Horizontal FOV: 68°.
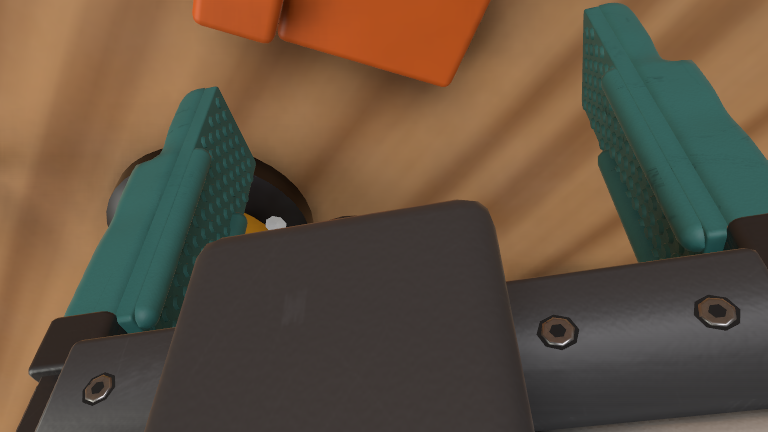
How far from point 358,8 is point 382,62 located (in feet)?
0.065

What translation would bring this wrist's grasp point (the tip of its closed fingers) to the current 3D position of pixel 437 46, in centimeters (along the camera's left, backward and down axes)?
(-1.2, -2.8, -2.1)

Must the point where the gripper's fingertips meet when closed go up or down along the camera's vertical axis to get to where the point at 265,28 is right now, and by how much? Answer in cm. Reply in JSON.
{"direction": "up", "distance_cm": 2.1}

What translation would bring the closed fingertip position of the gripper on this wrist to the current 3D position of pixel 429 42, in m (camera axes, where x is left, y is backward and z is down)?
(-0.010, -0.027, -0.022)

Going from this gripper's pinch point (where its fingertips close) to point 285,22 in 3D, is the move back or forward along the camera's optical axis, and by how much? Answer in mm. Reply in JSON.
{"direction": "forward", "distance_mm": 22}

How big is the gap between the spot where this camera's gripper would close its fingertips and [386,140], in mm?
77

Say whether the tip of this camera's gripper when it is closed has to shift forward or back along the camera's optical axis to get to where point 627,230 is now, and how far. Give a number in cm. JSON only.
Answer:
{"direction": "back", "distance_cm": 3.6}

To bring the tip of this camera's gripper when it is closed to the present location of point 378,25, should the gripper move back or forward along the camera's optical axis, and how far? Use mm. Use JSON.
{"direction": "forward", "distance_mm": 22}

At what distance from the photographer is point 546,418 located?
61 mm

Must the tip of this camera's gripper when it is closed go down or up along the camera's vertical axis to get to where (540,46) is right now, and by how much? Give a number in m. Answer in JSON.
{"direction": "up", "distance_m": 0.027}

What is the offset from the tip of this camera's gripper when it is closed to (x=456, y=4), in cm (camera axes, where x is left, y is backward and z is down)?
(-1.7, -1.8, -3.1)

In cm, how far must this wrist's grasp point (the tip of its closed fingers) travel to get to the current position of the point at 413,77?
3.9

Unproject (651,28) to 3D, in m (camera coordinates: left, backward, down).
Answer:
(-0.093, -0.198, -0.065)

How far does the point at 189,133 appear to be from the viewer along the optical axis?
13.8cm

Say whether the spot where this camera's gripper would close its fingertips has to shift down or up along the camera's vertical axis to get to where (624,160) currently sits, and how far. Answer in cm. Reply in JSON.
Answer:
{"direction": "down", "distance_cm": 2.1}

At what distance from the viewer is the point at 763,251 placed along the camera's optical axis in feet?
0.258

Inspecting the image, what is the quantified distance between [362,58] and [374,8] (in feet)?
0.057

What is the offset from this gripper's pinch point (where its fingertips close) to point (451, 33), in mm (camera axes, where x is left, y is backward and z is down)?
(-16, -24, -24)

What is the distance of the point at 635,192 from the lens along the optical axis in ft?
0.381

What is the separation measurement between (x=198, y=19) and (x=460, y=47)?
80 mm
